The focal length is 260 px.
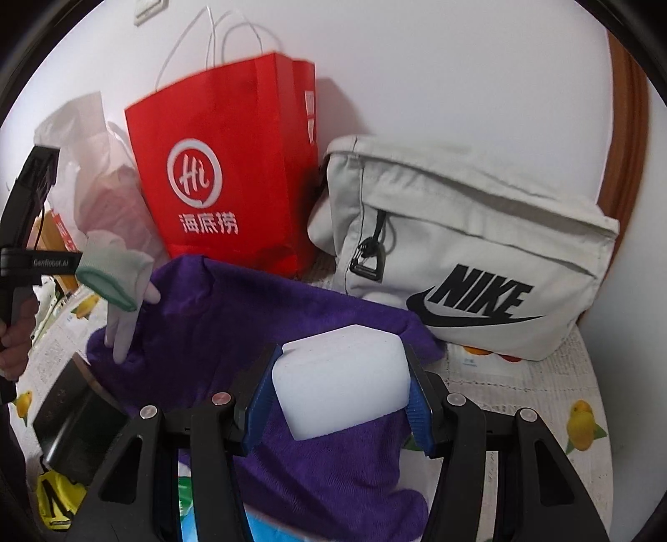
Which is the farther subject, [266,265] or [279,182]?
[266,265]

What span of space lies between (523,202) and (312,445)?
0.857 ft

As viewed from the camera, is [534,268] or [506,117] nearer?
[534,268]

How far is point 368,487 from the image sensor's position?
12.4 centimetres

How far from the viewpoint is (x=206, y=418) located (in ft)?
0.199

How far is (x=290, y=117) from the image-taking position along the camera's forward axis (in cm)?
21.6

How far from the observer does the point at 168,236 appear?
1.034 ft

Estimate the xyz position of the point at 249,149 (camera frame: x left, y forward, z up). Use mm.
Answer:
(88, 216, 131)

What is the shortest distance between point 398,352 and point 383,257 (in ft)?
0.474

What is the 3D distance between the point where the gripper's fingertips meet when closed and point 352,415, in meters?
0.045

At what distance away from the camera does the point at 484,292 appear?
19.7cm

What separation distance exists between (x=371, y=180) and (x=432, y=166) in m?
0.054

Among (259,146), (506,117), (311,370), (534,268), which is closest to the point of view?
(311,370)

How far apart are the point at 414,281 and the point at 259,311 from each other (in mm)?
174

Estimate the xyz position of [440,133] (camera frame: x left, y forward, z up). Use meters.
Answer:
(-0.132, 0.276, 0.196)

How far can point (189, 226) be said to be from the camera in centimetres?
29.0

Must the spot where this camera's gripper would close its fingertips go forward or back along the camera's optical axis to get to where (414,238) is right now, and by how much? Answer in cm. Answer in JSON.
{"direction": "forward", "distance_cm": 7.7}

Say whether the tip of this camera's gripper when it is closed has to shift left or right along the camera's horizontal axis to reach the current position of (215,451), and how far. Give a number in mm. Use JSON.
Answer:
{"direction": "left", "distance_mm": 32}

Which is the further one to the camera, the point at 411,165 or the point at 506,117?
the point at 506,117

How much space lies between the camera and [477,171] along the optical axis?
0.589 feet

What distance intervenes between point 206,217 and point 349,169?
18.3cm

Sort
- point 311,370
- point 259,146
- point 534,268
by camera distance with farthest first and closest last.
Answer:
point 259,146 → point 534,268 → point 311,370

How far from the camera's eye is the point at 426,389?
0.079 m

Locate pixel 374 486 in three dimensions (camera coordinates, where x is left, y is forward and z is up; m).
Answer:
(-0.022, 0.124, -0.128)

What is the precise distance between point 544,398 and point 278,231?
1.145 feet

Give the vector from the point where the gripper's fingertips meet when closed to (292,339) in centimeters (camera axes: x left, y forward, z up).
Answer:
(4.8, 12.6, -2.1)

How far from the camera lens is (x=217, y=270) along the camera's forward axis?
306 millimetres
